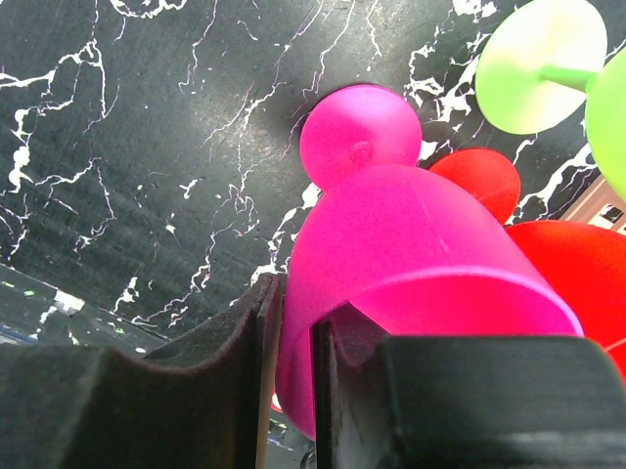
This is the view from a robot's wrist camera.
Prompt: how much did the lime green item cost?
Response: can't tell from the photo

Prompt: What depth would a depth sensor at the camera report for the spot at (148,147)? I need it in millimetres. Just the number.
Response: 234

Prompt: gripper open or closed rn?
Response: It looks nearly closed, with the jaws pinching the rim of the pink cup.

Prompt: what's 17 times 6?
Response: 17 times 6 is 102.

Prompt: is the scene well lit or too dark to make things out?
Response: It's well lit, and the bright colours show up clearly.

